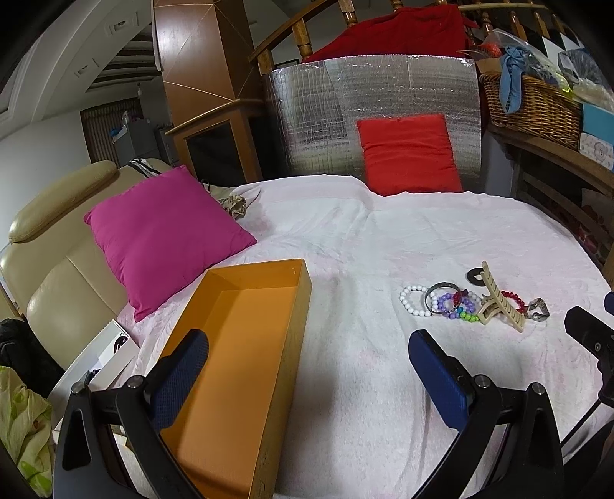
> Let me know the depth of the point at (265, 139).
~100.9 cm
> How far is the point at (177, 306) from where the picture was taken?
~47.2 cm
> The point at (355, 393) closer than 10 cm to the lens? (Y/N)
N
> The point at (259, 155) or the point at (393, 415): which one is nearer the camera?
The point at (393, 415)
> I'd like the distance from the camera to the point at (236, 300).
~43.5 cm
